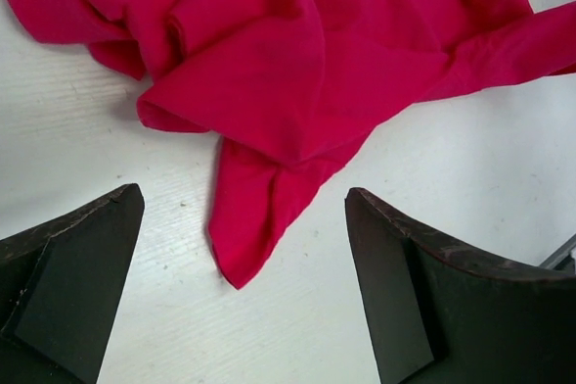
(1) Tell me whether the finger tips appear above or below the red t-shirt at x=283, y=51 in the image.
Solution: Below
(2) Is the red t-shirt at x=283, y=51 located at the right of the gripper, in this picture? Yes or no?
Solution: Yes
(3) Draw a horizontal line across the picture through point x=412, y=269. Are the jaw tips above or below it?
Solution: Above
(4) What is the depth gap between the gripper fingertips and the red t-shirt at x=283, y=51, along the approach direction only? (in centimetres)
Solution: 11 cm
